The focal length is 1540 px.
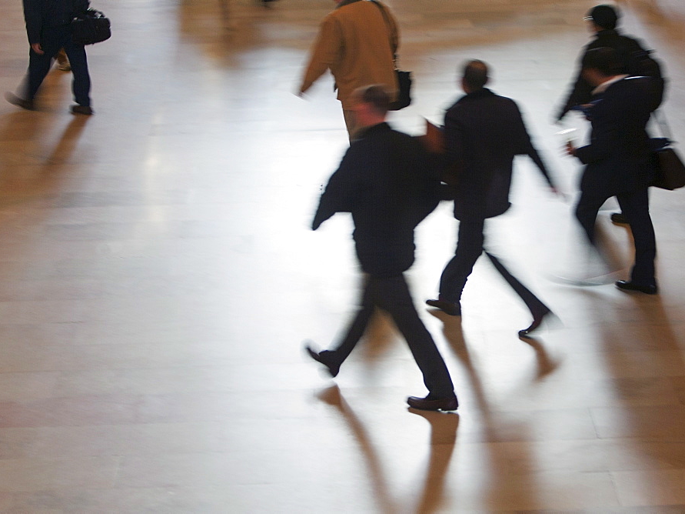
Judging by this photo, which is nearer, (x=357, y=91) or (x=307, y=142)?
(x=357, y=91)

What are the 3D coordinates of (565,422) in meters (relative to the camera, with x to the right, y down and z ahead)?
(0.95, 0.70, 6.57)

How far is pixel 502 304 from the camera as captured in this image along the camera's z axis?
7.98 meters

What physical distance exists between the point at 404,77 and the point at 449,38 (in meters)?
5.39

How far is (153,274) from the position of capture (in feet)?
28.1

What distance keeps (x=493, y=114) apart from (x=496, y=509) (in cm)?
176

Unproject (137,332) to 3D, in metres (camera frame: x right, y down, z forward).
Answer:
(-1.03, 0.38, 7.76)

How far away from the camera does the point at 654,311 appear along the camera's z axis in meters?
7.82

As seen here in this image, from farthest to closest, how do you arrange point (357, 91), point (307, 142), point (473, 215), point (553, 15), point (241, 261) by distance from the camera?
point (553, 15) > point (307, 142) > point (241, 261) > point (473, 215) > point (357, 91)

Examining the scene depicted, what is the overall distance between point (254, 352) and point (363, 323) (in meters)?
0.95

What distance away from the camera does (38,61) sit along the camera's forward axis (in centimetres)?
1169

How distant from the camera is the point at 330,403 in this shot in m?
6.87

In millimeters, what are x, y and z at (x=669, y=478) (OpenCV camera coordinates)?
(1272, 861, 6017)

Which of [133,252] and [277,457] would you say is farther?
[133,252]

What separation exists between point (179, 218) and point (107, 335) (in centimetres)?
189

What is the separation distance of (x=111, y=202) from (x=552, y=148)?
3018mm

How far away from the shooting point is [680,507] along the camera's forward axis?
5.79 metres

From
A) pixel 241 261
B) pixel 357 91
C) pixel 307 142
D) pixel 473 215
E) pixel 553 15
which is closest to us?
pixel 357 91

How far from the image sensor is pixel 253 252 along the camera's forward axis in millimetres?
8887

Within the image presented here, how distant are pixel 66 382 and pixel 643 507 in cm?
280

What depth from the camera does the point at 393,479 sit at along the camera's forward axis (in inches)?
241

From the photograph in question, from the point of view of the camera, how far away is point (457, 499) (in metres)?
5.93

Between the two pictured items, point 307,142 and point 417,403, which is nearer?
point 417,403
